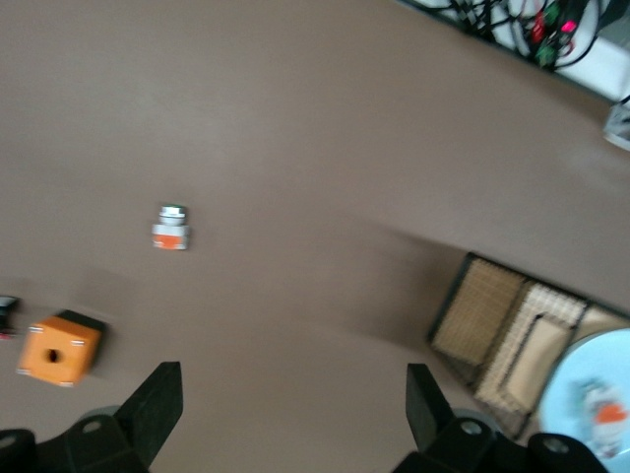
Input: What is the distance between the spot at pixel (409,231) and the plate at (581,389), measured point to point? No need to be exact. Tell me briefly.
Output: approx 29 centimeters
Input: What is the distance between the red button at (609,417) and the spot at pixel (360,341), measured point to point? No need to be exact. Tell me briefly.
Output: approx 32 centimeters
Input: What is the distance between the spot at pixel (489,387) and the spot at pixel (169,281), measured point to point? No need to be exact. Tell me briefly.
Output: approx 46 centimeters
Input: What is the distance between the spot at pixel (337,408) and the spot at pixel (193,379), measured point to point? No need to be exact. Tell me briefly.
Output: approx 23 centimeters
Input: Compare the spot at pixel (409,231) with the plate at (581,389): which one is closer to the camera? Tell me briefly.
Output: That's the plate at (581,389).
